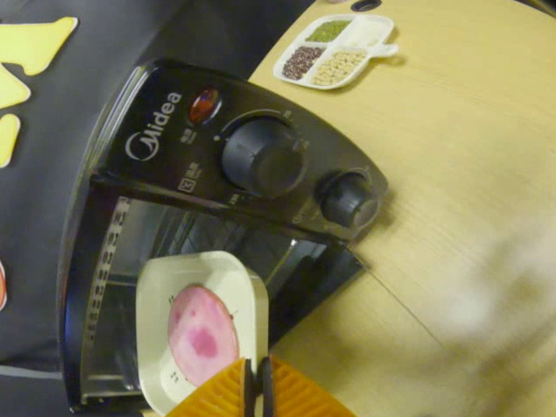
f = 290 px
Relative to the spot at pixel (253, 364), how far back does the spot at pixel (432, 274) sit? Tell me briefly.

The spot at pixel (432, 274) sits 5.9 cm further back.

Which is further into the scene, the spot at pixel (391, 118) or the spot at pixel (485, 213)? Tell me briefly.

The spot at pixel (391, 118).

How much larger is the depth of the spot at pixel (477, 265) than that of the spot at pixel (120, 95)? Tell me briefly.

By about 7.0 cm.

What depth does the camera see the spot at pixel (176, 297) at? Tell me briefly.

19.7 cm, roughly.

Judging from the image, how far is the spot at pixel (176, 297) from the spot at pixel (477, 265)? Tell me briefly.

Roughly 22.7 cm.

